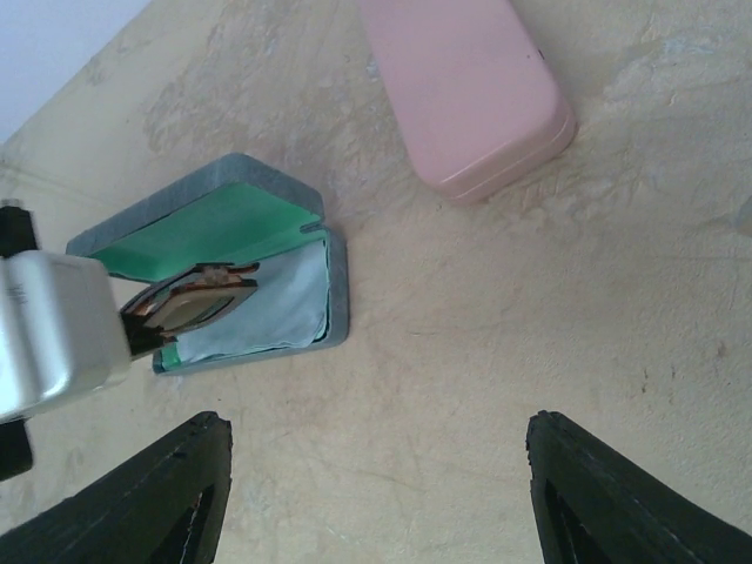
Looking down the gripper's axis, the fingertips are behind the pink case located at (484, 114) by 135 millimetres.
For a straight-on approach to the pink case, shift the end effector 44 millimetres right and 49 millimetres up.
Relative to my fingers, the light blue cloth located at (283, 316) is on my left.
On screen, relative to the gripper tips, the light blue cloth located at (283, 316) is higher.
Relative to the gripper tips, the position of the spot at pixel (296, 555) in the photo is lower.
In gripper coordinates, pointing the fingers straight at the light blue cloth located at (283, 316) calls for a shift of 57 millimetres left and 67 millimetres down.
